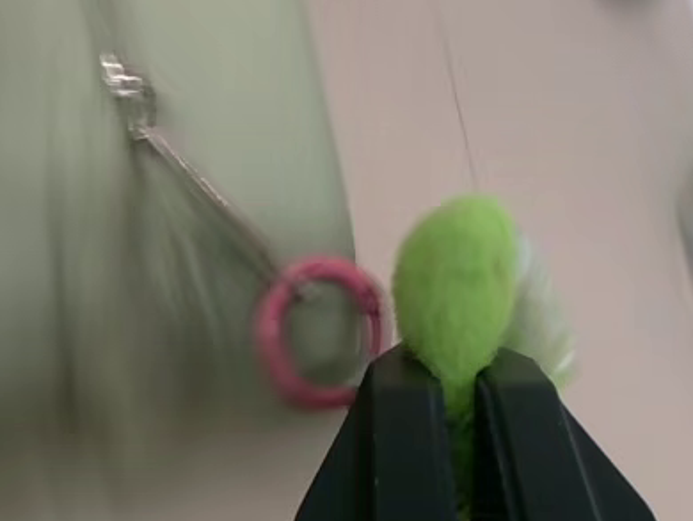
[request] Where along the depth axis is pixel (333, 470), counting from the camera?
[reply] 7.1 centimetres
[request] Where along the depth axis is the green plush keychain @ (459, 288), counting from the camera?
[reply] 8.3 centimetres
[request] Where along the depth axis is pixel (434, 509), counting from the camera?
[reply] 6.3 centimetres
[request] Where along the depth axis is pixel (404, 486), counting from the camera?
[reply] 6.5 centimetres
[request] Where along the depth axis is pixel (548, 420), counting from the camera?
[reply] 7.2 centimetres
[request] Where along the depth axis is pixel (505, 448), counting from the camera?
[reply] 7.0 centimetres
